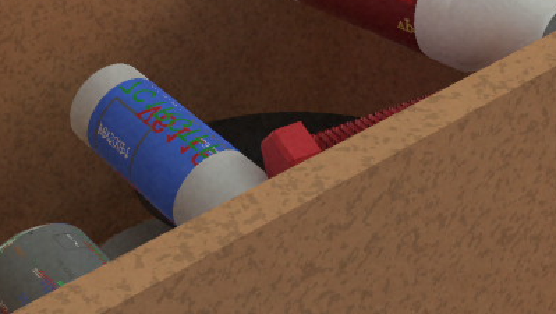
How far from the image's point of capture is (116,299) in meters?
0.255

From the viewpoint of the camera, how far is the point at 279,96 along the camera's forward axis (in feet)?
2.151

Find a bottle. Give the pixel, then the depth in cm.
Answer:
(159, 144), 46.4 cm

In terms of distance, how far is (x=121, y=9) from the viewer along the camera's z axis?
21.17 inches

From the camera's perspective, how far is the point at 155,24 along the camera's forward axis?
55.8cm

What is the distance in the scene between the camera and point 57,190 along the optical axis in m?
0.564

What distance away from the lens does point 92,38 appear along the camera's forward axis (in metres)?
0.533

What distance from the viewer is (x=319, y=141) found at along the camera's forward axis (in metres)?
0.457

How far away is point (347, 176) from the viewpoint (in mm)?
297
